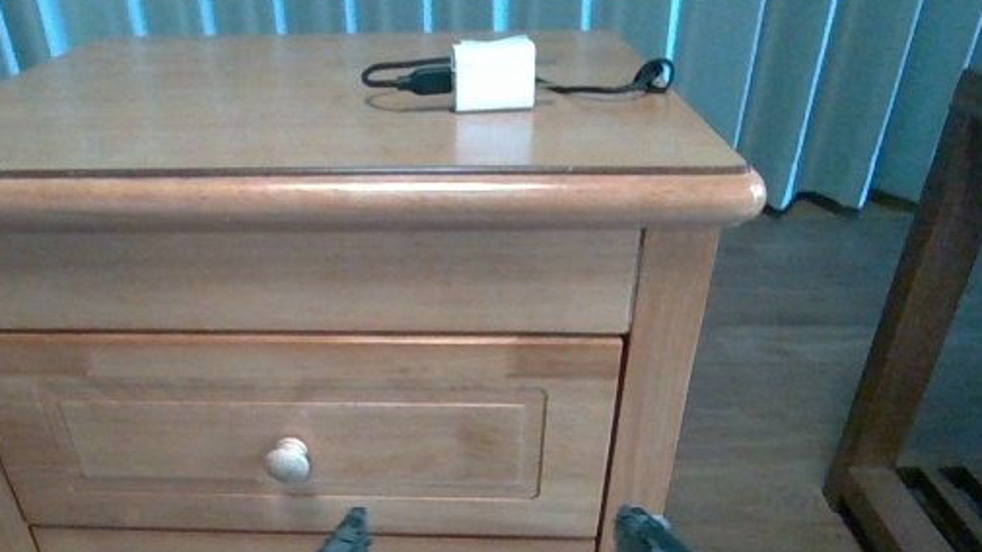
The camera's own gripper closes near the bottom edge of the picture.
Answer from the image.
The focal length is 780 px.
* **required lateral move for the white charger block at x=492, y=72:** right
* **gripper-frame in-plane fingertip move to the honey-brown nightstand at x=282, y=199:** left by 7.2 centimeters, down by 4.9 centimeters
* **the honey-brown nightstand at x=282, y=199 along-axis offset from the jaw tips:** 27.5 centimeters
